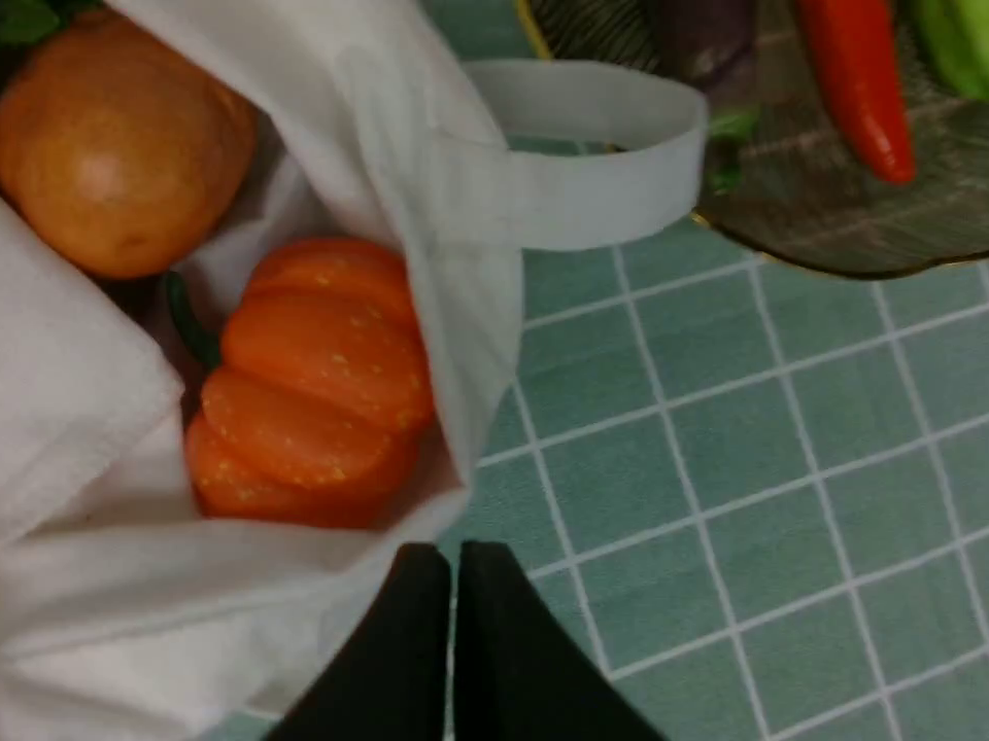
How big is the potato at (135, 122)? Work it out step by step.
Real size ≈ 5.4 cm
Edge pixels: (48, 245), (183, 56)
Apparent size = √((183 - 48)² + (245 - 56)²) = 232 px
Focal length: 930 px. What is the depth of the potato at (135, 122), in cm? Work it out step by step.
Distance = focal length · real size / apparent size = 930 · 5.4 / 232 = 21.6 cm
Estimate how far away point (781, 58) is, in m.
0.348
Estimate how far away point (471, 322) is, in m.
0.222
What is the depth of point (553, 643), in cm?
9.0
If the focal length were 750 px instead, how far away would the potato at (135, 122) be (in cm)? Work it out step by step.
Distance = focal length · real size / apparent size = 750 · 5.4 / 232 = 17.5 cm
